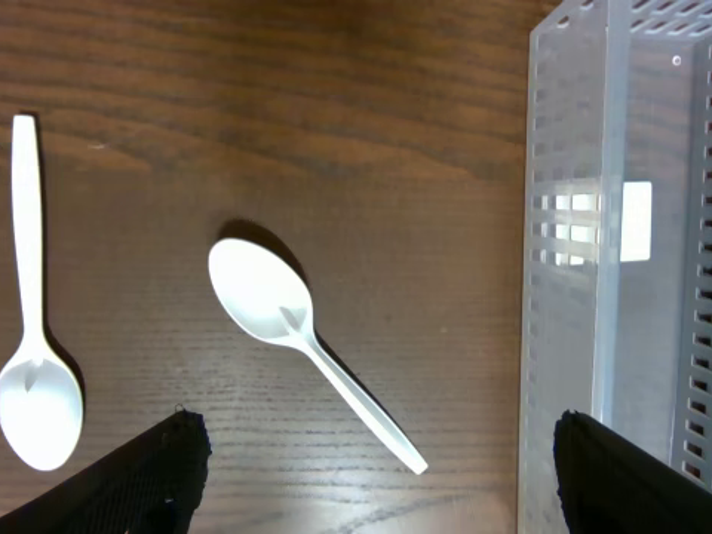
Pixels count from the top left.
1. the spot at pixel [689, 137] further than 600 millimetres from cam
No
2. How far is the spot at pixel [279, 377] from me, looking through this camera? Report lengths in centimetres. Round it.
26
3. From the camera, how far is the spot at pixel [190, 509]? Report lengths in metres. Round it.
0.10
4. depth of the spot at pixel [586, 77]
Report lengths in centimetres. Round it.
20
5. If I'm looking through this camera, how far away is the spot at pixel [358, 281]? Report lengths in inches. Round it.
10
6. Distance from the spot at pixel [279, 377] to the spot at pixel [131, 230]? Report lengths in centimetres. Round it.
10
